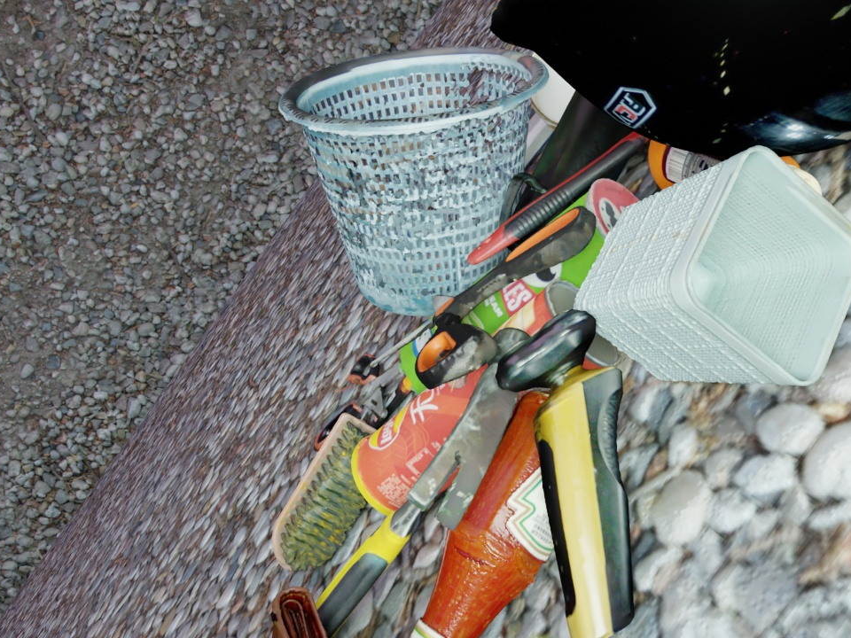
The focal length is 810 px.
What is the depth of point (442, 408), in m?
0.54
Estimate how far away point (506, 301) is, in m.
0.59
